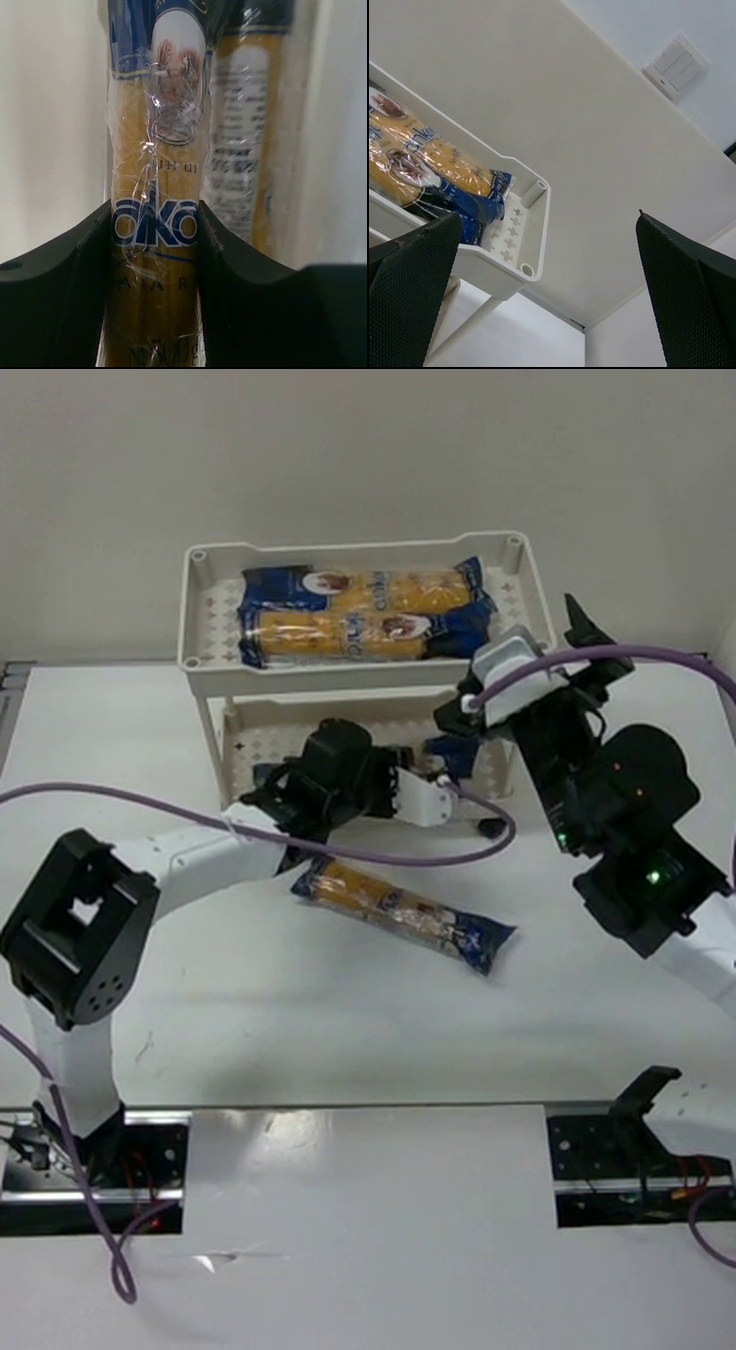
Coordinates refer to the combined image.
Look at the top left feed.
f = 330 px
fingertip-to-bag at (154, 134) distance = 0.043 metres.
